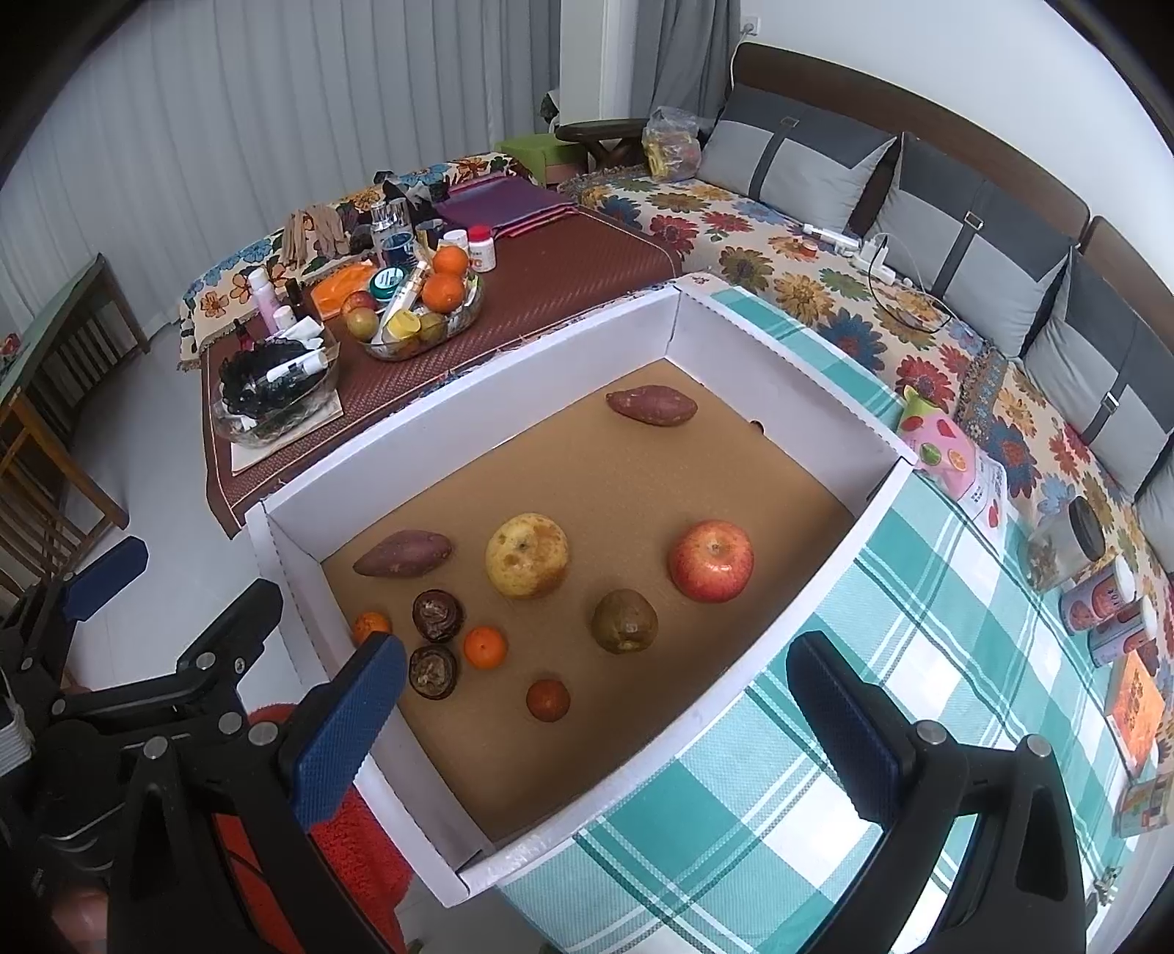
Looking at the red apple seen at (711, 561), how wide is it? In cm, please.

6.7

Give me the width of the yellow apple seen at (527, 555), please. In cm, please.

6.3

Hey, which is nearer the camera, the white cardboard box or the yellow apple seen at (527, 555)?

yellow apple

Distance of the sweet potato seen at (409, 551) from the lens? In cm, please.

34.3

